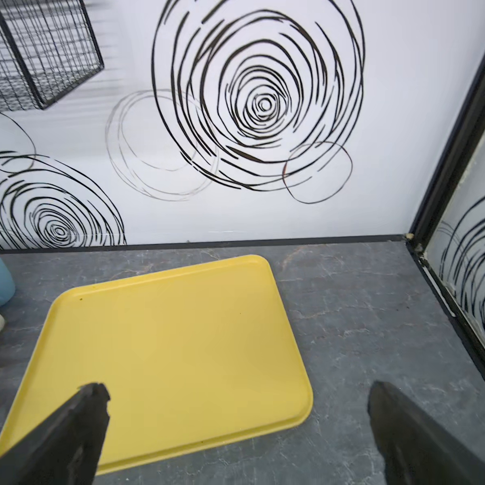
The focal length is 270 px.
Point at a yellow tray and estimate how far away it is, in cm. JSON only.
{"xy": [169, 353], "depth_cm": 39.4}
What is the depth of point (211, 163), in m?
0.493
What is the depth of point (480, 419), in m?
0.309
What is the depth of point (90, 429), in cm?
8.3
